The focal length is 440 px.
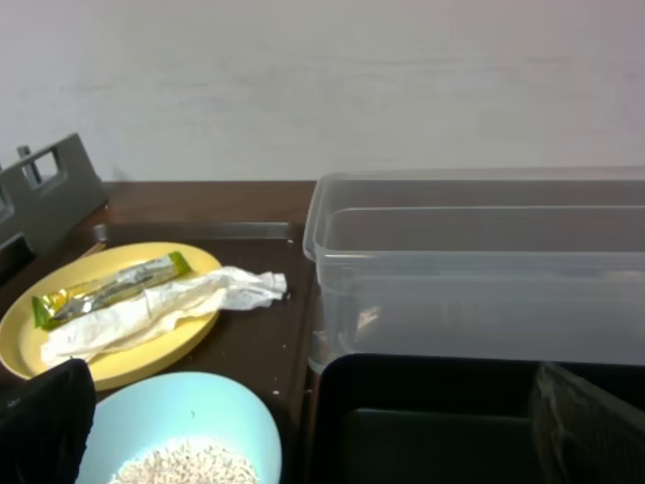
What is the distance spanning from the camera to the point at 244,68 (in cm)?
56.6

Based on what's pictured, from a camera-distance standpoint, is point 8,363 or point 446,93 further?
point 446,93

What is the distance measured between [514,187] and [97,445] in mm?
354

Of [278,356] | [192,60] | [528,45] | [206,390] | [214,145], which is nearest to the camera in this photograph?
[206,390]

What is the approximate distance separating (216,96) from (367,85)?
202mm

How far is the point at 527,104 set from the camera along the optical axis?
54.8 centimetres

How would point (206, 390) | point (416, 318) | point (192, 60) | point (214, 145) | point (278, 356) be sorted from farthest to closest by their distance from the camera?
point (214, 145) → point (192, 60) → point (278, 356) → point (416, 318) → point (206, 390)

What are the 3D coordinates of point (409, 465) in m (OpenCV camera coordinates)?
(0.050, 0.130, 0.259)

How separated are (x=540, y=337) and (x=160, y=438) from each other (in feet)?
0.837

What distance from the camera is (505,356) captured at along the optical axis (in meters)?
0.312

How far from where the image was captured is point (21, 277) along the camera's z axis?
440 mm

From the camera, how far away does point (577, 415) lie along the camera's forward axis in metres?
0.081

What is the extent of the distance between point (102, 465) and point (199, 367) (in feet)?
0.299

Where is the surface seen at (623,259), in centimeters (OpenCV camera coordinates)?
(17.4, 1.0, 26.2)

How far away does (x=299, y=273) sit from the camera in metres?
0.427

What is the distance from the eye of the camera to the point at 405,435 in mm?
275

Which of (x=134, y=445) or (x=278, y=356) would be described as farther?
(x=278, y=356)

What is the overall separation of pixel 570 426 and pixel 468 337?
0.231 metres

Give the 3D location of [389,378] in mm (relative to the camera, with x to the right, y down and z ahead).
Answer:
(42, 86, 283)

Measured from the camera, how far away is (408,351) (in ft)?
1.059

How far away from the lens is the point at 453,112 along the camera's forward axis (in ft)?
1.847

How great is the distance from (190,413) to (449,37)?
0.485 meters

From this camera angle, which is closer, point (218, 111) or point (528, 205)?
point (528, 205)
